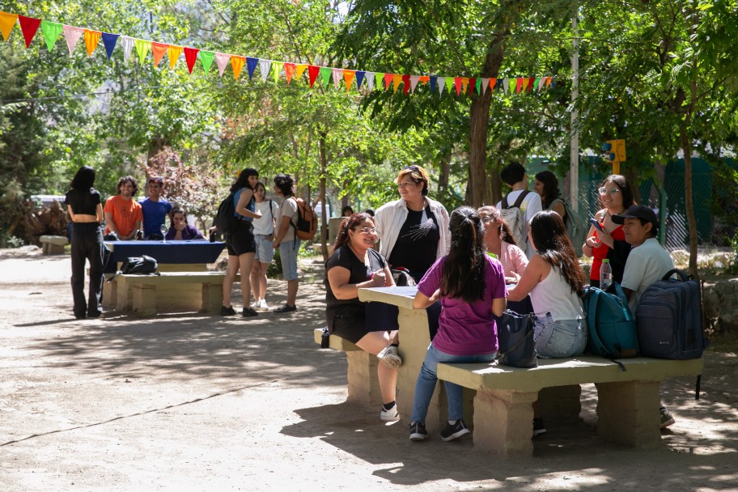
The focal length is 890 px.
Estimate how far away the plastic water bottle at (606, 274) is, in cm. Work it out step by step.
Opposite edges: (606, 258), (606, 290)
Actual span ~ 21.1 cm
Apparent span = 290 - 258 = 32 px
Depth = focal length * actual span / apparent span = 890 * 21.1 / 32 = 586.8 cm
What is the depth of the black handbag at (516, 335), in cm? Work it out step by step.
Opposite edges: (513, 311), (517, 368)
Actual span ~ 32.7 cm
Apparent span = sqrt((517 - 513)**2 + (368 - 311)**2) = 57 px
Depth = focal length * actual span / apparent span = 890 * 32.7 / 57 = 510.6 cm
